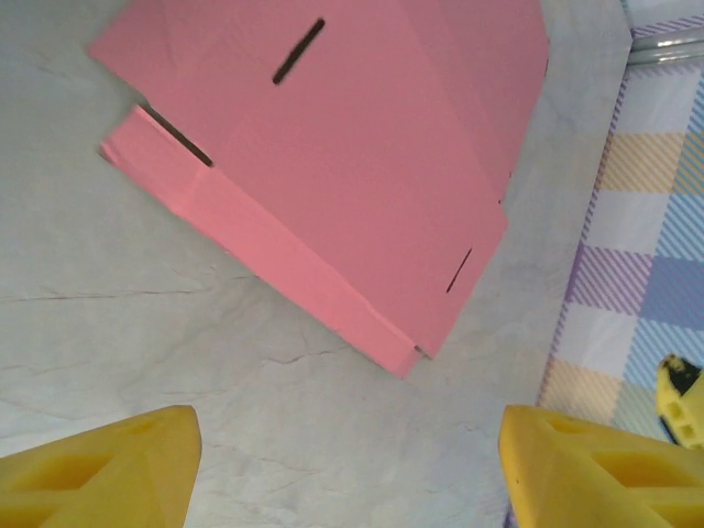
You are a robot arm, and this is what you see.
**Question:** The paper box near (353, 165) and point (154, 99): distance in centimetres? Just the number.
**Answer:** 10.1

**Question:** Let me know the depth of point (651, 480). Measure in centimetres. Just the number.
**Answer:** 6.9

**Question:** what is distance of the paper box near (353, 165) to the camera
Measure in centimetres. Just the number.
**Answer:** 22.7

